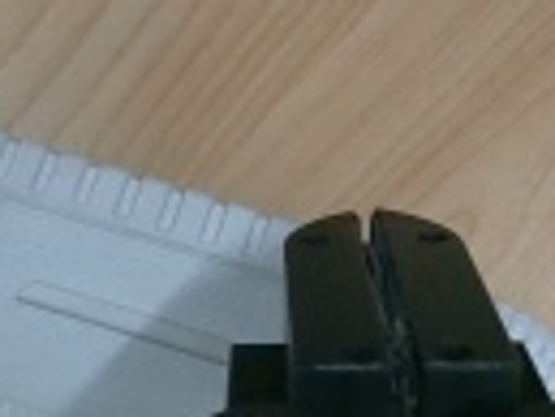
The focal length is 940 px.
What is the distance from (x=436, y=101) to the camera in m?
0.214

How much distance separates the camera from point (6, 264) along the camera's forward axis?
17.3cm

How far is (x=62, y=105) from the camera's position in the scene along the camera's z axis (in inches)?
8.12

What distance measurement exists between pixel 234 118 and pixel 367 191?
3.3 centimetres

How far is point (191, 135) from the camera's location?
20.7 cm

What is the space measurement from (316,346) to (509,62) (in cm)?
14.5

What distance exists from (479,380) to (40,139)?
14.0cm

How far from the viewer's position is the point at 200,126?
0.208m

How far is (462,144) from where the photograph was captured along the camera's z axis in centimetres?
21.1

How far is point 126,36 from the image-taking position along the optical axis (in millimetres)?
212

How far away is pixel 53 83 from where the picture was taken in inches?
8.16

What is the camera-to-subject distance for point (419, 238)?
0.408 feet

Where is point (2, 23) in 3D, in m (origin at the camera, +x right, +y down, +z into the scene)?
(-0.060, -0.040, 0.210)

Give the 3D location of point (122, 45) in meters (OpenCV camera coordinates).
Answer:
(-0.034, -0.035, 0.211)

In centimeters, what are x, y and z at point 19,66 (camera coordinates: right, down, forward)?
(-5.6, -3.0, 20.8)
